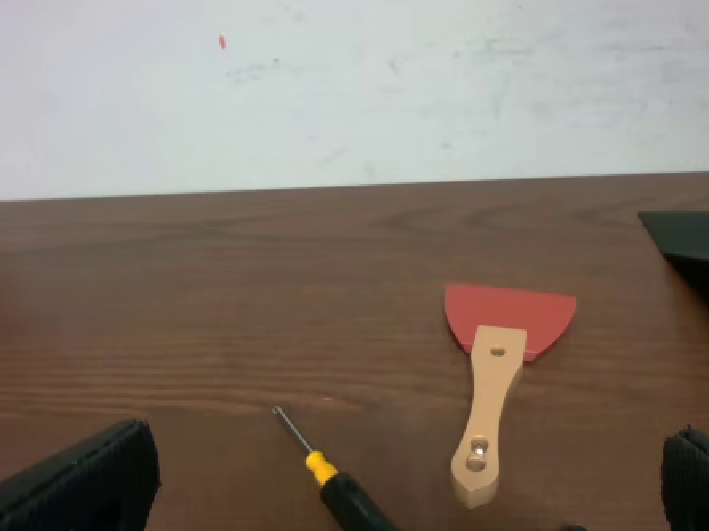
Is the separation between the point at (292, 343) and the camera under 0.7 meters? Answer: yes
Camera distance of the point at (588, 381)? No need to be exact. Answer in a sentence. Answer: The photo places the point at (588, 381) at a depth of 0.32 meters.
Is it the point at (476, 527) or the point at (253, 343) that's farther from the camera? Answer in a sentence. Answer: Between the point at (476, 527) and the point at (253, 343), the more distant from the lens is the point at (253, 343).
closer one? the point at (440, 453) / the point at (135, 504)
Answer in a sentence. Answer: Measured from the camera, the closer of the point at (440, 453) and the point at (135, 504) is the point at (135, 504).
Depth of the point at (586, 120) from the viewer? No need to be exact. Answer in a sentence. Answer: The point at (586, 120) lies at roughly 0.55 meters from the camera.
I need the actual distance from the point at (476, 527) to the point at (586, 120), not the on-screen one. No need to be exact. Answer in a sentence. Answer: The real-world distance between the point at (476, 527) and the point at (586, 120) is approximately 0.46 meters.
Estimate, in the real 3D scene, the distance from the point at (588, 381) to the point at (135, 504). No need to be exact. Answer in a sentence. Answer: In the real scene, the point at (588, 381) and the point at (135, 504) are separated by 0.29 meters, point to point.
